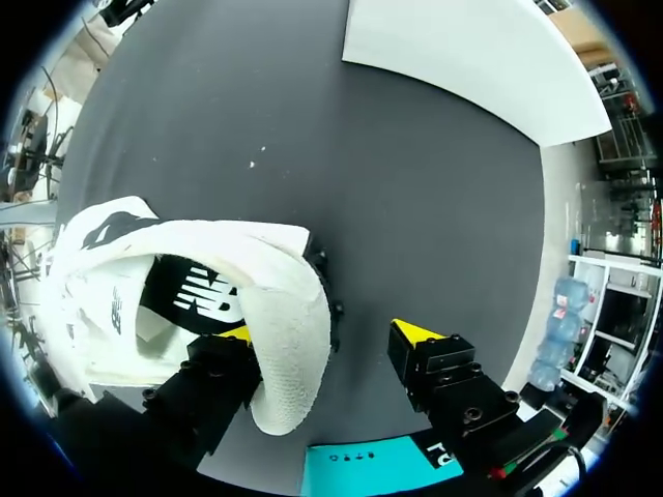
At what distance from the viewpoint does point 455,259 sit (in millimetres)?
176

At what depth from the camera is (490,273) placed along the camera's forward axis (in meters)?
0.184

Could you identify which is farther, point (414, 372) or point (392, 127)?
point (392, 127)

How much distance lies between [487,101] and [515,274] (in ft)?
0.653

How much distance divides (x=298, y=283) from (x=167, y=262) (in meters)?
0.092

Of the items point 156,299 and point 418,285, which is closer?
point 156,299

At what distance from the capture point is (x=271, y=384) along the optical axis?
0.220 feet

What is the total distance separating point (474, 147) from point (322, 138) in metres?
0.154

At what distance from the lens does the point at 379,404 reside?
0.586 ft

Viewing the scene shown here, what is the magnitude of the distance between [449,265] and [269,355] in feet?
0.549

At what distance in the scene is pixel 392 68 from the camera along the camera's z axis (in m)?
0.151

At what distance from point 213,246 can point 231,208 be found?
0.263ft

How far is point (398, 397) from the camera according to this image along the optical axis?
181mm

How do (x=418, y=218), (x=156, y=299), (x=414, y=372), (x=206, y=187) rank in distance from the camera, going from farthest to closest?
(x=418, y=218), (x=206, y=187), (x=156, y=299), (x=414, y=372)

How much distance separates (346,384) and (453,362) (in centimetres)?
13.8

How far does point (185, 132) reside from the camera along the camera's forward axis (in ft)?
0.457

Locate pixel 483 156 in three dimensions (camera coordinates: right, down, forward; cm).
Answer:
(15.6, -8.9, 17.4)

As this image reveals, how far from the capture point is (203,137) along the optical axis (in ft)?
0.467

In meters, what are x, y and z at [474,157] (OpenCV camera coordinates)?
(0.142, -0.085, 0.173)

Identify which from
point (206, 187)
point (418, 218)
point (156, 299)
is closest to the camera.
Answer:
point (156, 299)

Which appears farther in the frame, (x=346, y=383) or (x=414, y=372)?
(x=346, y=383)

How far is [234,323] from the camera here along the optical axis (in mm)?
115

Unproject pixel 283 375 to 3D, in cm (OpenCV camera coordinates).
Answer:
(-1.8, 4.8, 6.8)
